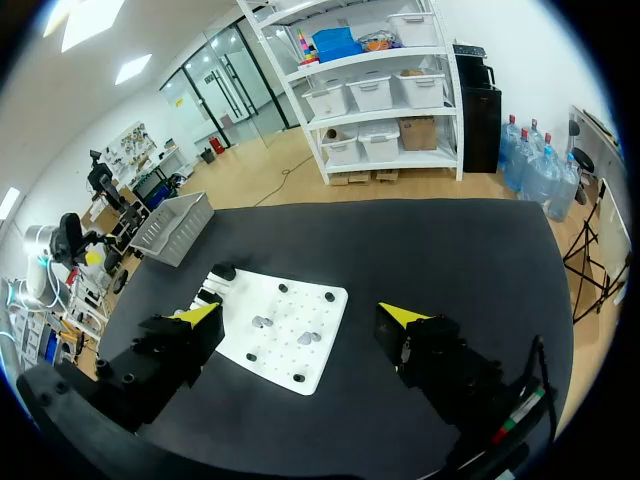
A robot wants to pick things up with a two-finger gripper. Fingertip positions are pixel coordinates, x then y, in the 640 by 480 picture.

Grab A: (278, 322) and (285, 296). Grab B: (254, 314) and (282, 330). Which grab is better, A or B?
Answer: B

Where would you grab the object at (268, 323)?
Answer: [[261, 338], [269, 312]]

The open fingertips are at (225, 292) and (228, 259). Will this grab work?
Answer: Yes

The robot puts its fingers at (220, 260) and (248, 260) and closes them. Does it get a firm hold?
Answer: No

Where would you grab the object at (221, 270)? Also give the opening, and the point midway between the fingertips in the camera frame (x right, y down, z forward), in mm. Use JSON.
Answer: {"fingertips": [[218, 289], [234, 260]], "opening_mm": 68, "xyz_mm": [-158, 82, 391]}

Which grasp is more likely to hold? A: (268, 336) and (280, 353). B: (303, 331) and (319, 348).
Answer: B

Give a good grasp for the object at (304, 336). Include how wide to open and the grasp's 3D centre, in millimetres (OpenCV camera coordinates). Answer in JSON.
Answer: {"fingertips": [[300, 333], [319, 349]], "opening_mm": 37, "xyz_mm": [3, 141, 251]}

